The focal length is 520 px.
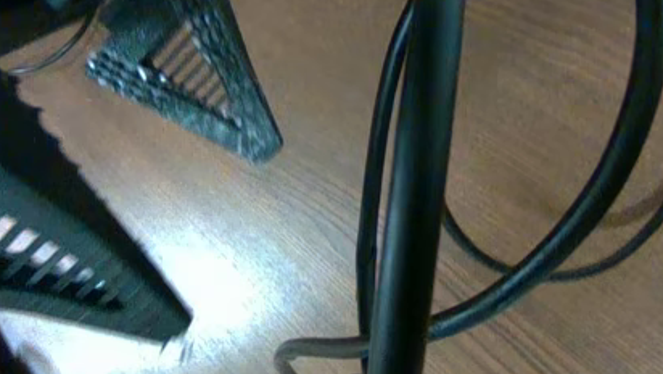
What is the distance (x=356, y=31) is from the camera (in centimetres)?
37.6

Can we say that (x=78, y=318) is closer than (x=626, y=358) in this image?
Yes

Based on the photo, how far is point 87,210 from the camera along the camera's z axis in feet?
0.36

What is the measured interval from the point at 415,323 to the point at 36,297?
0.09 m

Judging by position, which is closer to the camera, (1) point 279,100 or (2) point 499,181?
(2) point 499,181

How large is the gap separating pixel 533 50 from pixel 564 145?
0.200ft

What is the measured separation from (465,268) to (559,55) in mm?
132

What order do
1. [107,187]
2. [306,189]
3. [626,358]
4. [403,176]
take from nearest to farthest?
[403,176] → [626,358] → [306,189] → [107,187]

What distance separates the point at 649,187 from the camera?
0.25m

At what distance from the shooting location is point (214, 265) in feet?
1.37

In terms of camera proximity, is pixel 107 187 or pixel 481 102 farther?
pixel 107 187

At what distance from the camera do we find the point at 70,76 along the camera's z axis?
0.59 m

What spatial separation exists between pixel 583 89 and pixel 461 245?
0.362 feet

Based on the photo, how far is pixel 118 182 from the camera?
0.51 metres

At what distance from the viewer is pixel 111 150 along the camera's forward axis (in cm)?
52.4

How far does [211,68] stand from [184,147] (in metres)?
0.28

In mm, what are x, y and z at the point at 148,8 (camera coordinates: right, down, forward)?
(-61, -60, 186)

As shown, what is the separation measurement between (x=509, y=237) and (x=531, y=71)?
0.318 feet

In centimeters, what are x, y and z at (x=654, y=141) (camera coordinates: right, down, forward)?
(16.4, -2.4, 24.9)

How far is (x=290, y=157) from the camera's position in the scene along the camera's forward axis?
0.39m

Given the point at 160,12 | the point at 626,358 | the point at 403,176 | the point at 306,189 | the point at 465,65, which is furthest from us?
the point at 306,189

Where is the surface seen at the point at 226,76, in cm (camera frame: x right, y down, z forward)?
(-3.6, -3.9, 19.2)

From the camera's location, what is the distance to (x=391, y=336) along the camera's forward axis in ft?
0.21
